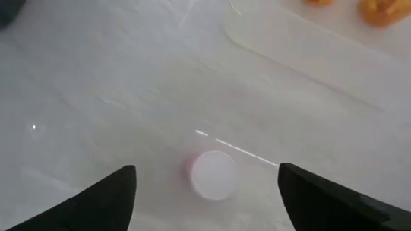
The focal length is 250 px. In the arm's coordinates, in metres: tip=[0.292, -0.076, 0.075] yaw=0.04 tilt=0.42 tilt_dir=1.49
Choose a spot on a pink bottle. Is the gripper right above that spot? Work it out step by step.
Pink bottle: at (213, 174)
Where the gripper would land: (207, 173)
Offset right in the image ~ 0.003 m
Offset up in the image ~ 0.000 m
Image right, in the arm's axes = (cos(yaw), sin(yaw)) = (cos(0.04), sin(0.04)) = (0.999, 0.040)
Image up, in the arm's axes = (-sin(yaw), cos(yaw)) = (-0.040, 0.999)
Move = offset right * image right + offset up * image up = 0.003 * (0.999, 0.040) + 0.000 * (-0.040, 0.999) = (0.003, 0.000) m
Goal = tip + move = (0.292, -0.076) + (0.003, 0.000) = (0.295, -0.076) m
Length of the move = sqrt(0.003**2 + 0.000**2) = 0.003 m
Lined up (within 0.02 m)? 0.003 < 0.02, so yes
